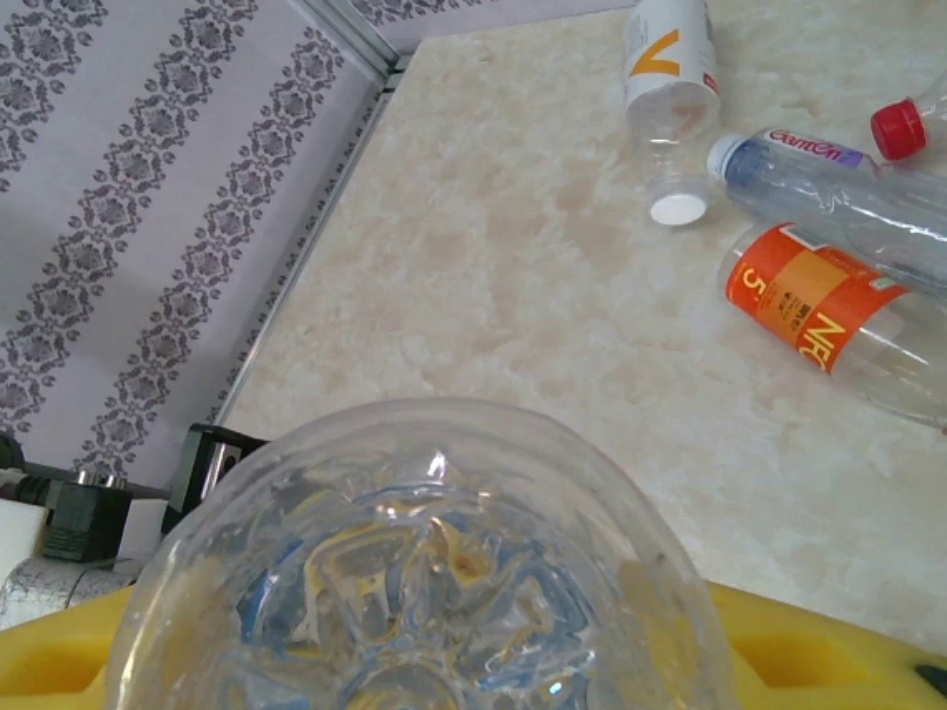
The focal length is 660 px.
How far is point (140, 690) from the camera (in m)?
0.064
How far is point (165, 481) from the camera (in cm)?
88.0
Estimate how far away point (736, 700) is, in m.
0.059
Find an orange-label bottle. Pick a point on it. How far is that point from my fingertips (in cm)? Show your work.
Where the fingertips would meet: pixel (420, 599), depth ≈ 9.3 cm
Orange-label bottle: pixel (808, 291), depth ≈ 35.0 cm
Ahead = object depth − fingertip depth = 35.0 − 9.3 = 25.7 cm
Right of the fingertips ≈ 21.1 cm
Down from the fingertips ≈ -6.8 cm
Straight-line distance = √(ahead² + right² + down²) = √(25.7² + 21.1² + (-6.8)²) = 33.9 cm
